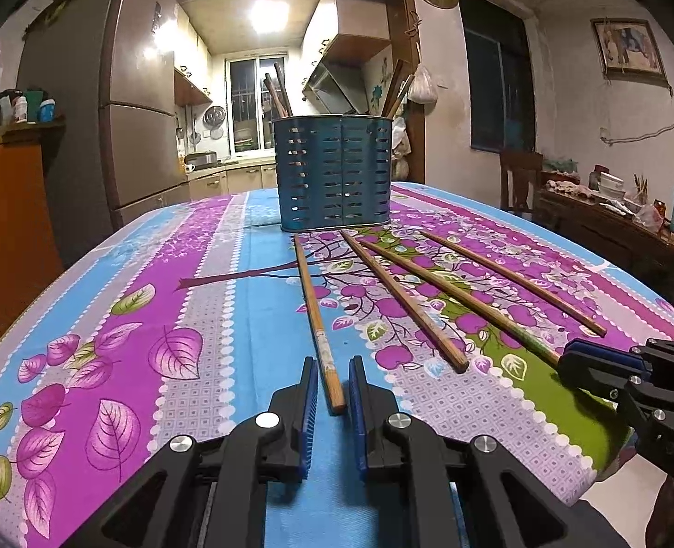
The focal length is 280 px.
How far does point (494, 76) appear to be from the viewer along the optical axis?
142.9 centimetres

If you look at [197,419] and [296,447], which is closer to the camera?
[296,447]

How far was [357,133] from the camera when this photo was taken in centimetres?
30.3

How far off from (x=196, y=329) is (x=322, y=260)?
131 millimetres

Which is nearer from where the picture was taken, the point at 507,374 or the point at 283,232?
the point at 507,374

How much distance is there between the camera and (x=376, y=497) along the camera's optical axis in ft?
0.243

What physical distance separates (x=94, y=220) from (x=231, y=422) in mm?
951

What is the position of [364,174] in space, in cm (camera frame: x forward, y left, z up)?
(32.7, -3.3, 11.9)

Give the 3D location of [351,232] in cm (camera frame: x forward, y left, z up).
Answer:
(33.4, -1.7, 4.9)

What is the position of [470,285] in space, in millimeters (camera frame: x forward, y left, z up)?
(208, -106, -8)

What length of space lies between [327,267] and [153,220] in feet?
1.563

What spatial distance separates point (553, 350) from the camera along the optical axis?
0.130m

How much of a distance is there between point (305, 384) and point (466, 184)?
1857 mm

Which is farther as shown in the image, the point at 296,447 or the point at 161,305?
the point at 161,305

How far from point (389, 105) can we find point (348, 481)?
1.275 ft

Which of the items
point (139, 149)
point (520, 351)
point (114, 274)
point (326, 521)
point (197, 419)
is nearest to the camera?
point (326, 521)

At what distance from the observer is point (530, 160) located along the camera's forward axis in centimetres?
157.6

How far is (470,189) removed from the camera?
1.654 m

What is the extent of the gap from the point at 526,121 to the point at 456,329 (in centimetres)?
244.8

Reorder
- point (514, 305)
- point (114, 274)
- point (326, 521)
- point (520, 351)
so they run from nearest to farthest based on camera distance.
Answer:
point (326, 521) → point (520, 351) → point (514, 305) → point (114, 274)

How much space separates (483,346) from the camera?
14.3 centimetres

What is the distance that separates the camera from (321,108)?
299.6 centimetres

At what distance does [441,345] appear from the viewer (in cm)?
14.3
